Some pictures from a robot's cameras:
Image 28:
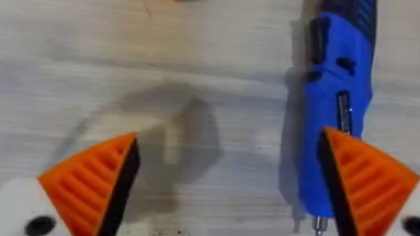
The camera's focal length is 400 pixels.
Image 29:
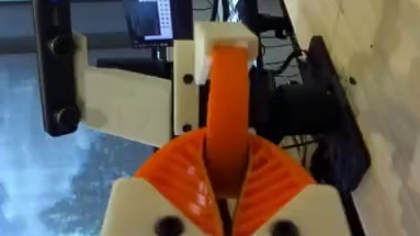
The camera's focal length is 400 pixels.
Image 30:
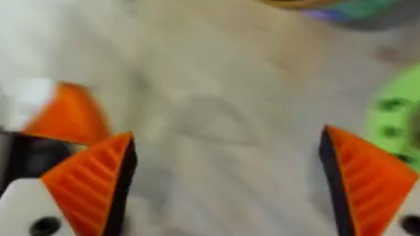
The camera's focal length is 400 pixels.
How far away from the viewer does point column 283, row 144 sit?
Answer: Around 0.349 m
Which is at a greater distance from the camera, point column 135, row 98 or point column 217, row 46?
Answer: Point column 135, row 98
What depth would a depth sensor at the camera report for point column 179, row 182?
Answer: Around 0.425 m
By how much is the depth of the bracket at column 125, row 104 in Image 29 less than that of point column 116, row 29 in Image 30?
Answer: 0.180 m
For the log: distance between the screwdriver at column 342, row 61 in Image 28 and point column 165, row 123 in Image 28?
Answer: Around 0.141 m
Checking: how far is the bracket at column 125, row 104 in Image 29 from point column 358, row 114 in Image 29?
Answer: Around 0.244 m
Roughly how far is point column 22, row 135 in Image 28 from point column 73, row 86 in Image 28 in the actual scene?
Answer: Around 0.050 m
